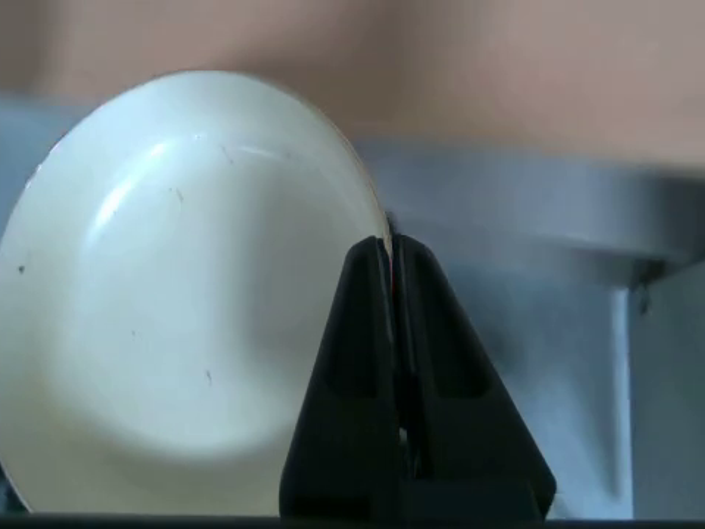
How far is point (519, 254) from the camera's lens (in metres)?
0.77

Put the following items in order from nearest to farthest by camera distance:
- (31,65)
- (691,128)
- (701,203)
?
(691,128) → (31,65) → (701,203)

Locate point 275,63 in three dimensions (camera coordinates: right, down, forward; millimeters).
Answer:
(-39, -101, 240)

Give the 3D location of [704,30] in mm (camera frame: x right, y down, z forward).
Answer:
(137, -91, 184)

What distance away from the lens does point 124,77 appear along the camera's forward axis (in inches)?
10.59

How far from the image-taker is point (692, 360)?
46.8 centimetres

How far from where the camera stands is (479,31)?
211mm

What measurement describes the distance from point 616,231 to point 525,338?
1.284 feet

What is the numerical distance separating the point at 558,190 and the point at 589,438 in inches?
20.00

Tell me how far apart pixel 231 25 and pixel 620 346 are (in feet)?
2.57

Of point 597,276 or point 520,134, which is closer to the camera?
point 520,134

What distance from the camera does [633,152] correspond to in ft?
0.59

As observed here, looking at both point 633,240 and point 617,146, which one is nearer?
point 617,146

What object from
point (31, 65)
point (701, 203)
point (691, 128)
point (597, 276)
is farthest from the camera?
point (597, 276)

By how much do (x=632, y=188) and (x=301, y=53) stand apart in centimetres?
41.1

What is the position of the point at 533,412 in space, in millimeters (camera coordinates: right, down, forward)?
(320, 260, 840)

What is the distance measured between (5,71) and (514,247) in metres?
0.69

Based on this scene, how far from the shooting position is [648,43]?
0.620ft

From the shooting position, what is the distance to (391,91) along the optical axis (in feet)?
0.71

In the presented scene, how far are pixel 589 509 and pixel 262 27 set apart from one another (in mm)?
887

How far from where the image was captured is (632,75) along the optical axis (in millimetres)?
188

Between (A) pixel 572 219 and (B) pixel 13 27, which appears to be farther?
(A) pixel 572 219

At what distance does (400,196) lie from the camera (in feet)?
1.88
